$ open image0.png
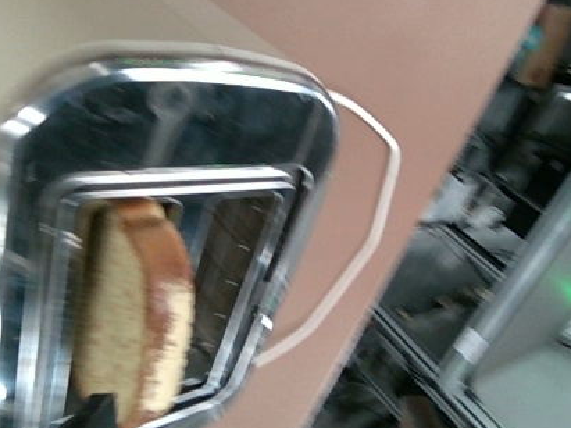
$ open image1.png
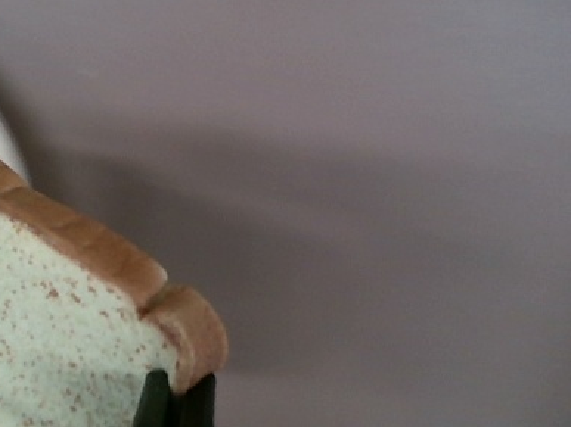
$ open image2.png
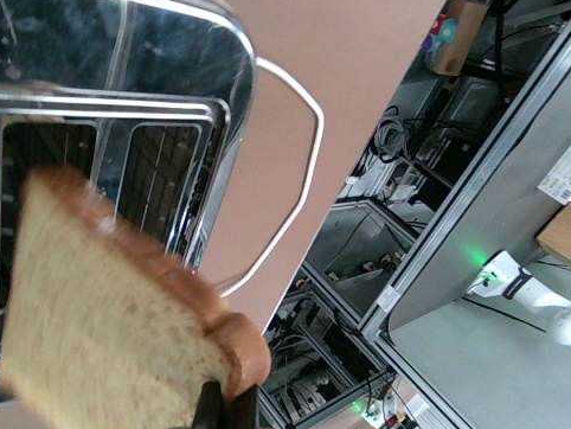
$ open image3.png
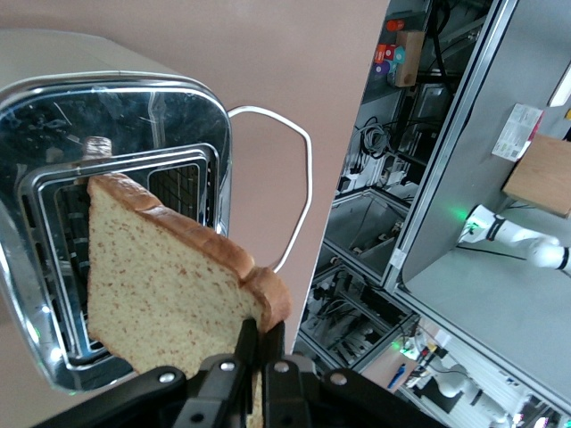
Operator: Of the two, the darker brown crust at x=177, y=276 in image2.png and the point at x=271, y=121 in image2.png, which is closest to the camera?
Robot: The darker brown crust at x=177, y=276 in image2.png.
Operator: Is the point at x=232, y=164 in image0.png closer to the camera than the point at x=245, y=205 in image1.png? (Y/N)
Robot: Y.
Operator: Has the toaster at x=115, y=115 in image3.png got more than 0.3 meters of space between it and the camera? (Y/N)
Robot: N.
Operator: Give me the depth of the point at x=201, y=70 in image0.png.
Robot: 0.188 meters.
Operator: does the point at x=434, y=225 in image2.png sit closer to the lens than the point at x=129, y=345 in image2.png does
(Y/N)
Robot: N.
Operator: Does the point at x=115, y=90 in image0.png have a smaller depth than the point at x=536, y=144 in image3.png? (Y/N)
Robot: Y.
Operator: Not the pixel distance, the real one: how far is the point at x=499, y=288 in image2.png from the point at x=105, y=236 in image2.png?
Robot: 1.824 meters.
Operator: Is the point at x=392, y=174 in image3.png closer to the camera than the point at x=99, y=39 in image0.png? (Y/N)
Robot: N.
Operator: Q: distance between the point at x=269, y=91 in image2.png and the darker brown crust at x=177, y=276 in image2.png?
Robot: 0.368 meters.
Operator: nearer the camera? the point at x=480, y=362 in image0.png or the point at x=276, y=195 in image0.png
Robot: The point at x=276, y=195 in image0.png.
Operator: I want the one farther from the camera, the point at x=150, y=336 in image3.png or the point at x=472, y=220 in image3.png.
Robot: The point at x=472, y=220 in image3.png.
